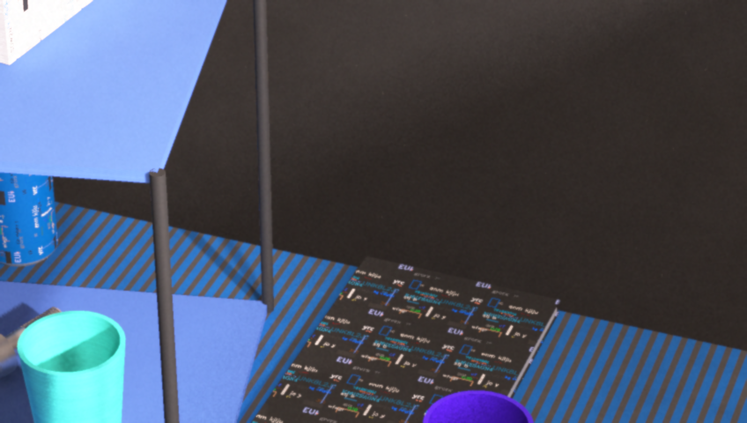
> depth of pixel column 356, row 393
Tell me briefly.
It's about 1.52 m away.
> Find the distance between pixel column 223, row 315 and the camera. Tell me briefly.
It's roughly 1.60 m from the lens.
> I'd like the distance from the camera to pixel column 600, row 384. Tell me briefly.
Depth: 1.54 m.
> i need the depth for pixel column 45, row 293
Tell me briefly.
About 1.62 m from the camera.
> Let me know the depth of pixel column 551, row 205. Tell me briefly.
About 1.95 m from the camera.
